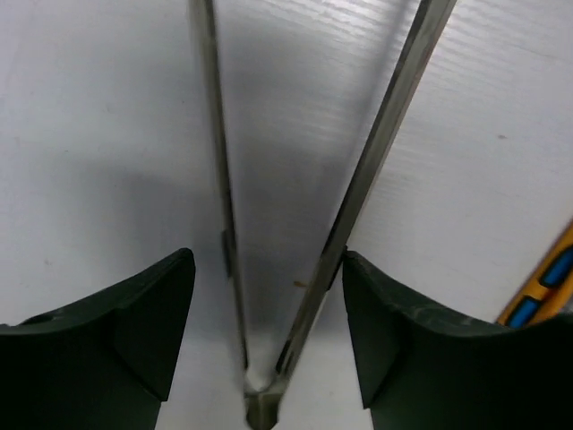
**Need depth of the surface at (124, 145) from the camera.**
13.2cm.

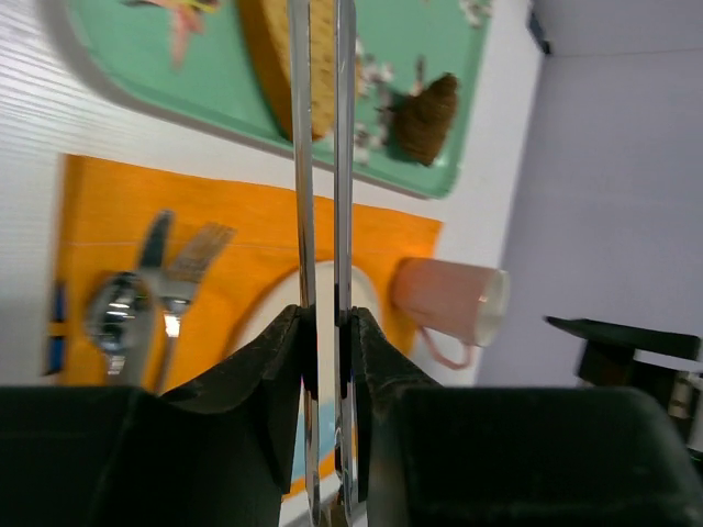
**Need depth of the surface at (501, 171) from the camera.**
71.3cm.

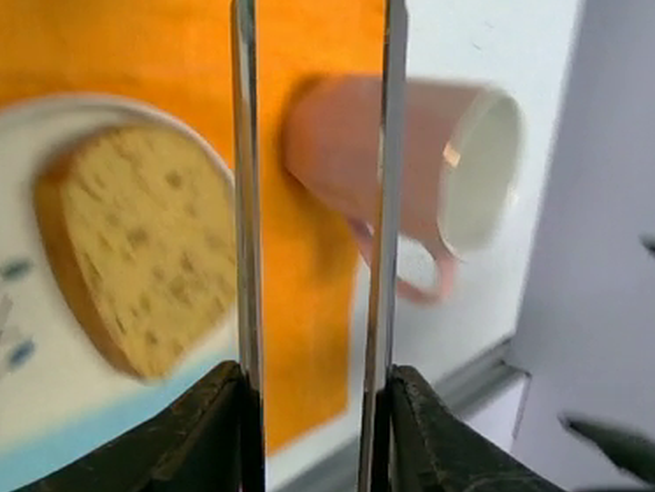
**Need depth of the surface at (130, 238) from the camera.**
28.0cm.

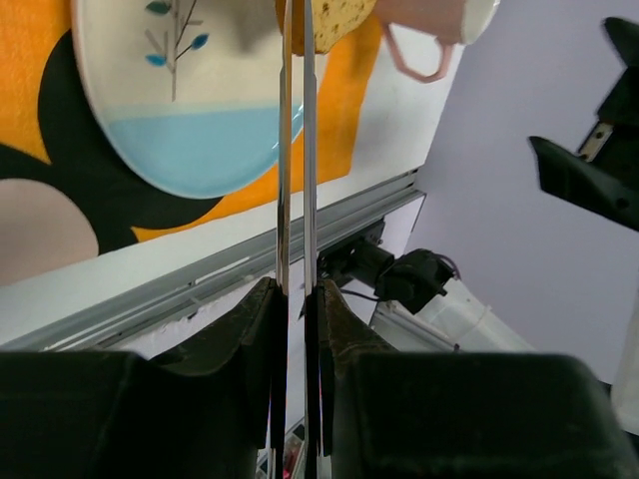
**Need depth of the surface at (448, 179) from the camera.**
78.3cm.

